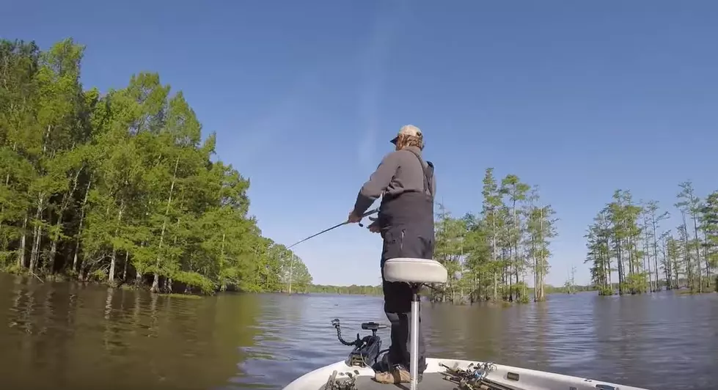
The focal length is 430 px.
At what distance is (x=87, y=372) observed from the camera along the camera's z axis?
16.2 ft

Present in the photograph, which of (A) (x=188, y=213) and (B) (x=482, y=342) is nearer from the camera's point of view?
(B) (x=482, y=342)

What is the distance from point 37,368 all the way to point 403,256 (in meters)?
4.68

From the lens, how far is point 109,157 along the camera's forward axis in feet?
90.1

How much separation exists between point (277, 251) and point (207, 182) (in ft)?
162

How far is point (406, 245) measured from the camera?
3170 millimetres

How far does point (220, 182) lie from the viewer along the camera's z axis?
34531mm

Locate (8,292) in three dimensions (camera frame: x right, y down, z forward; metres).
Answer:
(-11.77, 3.26, 14.29)

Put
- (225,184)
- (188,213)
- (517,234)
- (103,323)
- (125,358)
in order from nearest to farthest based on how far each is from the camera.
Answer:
(125,358)
(103,323)
(188,213)
(225,184)
(517,234)

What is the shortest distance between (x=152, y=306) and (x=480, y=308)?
27.1 metres

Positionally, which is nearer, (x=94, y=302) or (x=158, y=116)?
(x=94, y=302)

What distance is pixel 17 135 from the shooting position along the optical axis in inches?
957

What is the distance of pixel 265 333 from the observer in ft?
34.1

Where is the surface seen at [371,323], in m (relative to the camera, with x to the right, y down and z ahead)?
(0.14, 1.41, 4.65)

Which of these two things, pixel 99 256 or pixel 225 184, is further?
pixel 225 184

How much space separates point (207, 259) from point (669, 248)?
67561mm

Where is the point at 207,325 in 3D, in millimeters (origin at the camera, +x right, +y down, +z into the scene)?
(-3960, 3431, 11156)

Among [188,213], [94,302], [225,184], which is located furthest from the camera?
[225,184]

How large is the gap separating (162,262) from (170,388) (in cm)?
2494

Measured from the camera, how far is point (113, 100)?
34156mm

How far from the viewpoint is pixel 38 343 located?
6.28 meters

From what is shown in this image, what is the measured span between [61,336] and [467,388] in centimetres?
708

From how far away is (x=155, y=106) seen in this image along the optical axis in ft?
100
